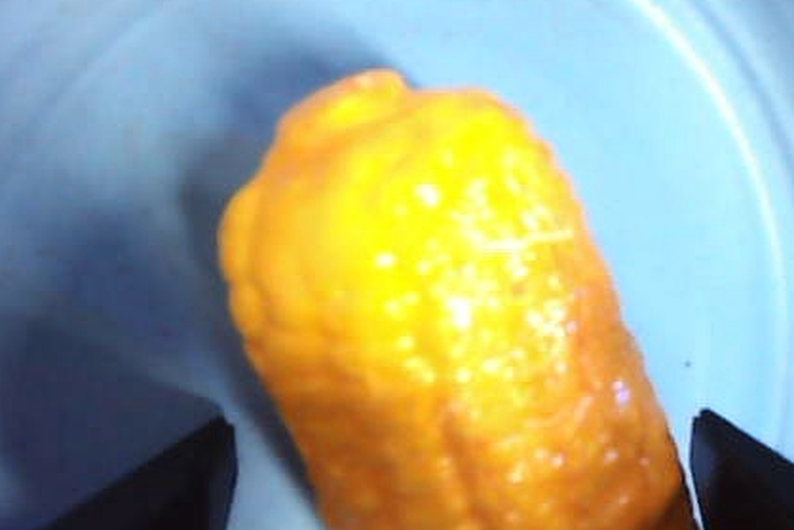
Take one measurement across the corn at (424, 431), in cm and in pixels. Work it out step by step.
True size ≈ 4.5 cm
Endpoints: (310, 478), (636, 345)
Size in the image = sqrt((636 - 310)^2 + (478 - 345)^2) = 352 px
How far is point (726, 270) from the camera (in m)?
0.18
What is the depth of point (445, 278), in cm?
9.6
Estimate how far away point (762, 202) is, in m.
0.19
